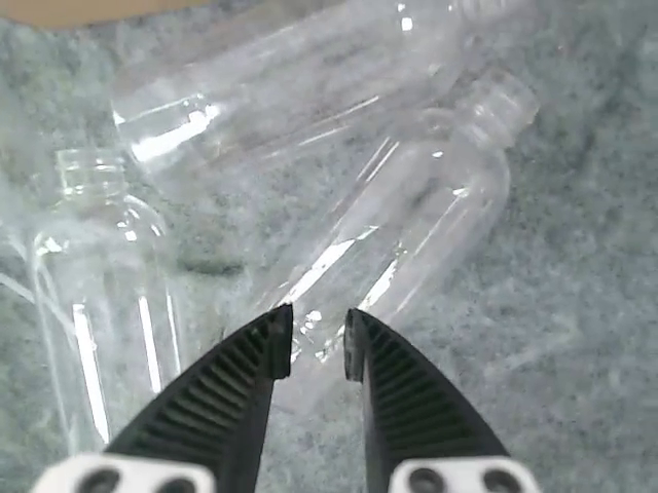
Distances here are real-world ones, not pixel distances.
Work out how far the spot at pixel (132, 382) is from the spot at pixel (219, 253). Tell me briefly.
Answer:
I'd say 6.7 centimetres.
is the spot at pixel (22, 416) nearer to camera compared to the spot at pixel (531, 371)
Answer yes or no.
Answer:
No
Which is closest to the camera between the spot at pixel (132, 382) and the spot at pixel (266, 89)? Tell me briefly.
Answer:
I'd say the spot at pixel (266, 89).
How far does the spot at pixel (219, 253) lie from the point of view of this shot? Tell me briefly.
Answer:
It's about 16.9 centimetres away.
